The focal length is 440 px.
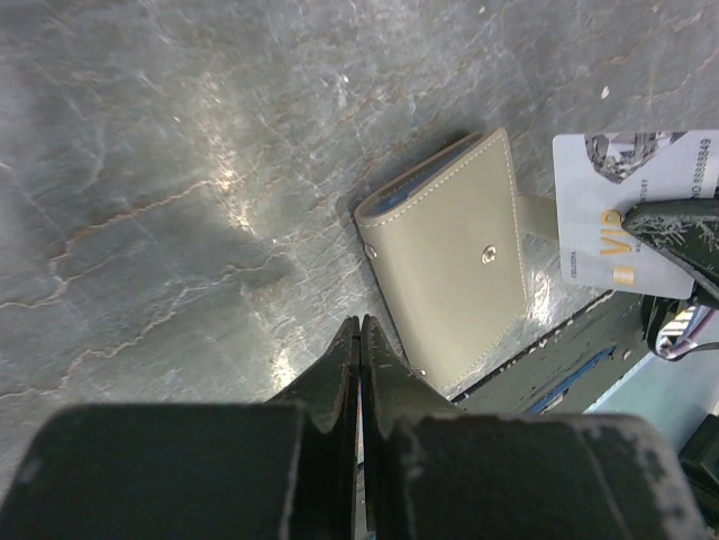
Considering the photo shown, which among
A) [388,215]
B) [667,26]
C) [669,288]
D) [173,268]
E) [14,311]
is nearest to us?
[14,311]

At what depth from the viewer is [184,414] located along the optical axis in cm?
3.4

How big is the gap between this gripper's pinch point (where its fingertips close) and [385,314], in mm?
53

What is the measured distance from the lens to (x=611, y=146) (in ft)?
0.535

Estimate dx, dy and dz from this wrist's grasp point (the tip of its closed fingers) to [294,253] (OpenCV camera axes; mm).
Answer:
(-24, -26, 13)

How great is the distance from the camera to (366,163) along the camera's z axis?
16.8cm

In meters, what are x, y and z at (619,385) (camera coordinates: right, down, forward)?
(0.244, 0.110, 0.420)

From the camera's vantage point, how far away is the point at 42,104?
106 mm

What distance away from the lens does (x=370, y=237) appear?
16.4cm

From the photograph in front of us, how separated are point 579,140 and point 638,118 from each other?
6.00 inches

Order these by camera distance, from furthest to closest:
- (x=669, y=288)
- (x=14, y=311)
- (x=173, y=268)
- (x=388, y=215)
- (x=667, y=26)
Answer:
1. (x=667, y=26)
2. (x=669, y=288)
3. (x=388, y=215)
4. (x=173, y=268)
5. (x=14, y=311)

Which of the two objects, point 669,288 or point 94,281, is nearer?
point 94,281

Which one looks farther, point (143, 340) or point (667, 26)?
point (667, 26)

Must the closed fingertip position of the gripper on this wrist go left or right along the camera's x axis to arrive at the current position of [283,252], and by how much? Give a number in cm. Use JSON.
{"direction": "left", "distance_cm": 2.8}

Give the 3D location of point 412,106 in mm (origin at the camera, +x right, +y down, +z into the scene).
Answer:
(18, -64, 171)

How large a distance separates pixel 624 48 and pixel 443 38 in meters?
0.139

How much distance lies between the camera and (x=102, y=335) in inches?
5.21

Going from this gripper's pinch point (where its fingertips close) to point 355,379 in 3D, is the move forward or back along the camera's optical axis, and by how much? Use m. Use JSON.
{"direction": "back", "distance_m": 0.054}

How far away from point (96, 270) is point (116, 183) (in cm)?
2.6

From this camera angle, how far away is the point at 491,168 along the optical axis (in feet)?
0.602

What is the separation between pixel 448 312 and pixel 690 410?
2.146ft

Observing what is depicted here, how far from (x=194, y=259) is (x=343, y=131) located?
2.66 inches

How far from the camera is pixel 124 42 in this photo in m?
0.111

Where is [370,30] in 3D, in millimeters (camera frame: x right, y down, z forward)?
(1, -82, 150)

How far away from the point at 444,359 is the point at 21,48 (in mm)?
182

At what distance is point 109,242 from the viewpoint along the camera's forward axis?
0.410ft

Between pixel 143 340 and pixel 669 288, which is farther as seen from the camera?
pixel 669 288
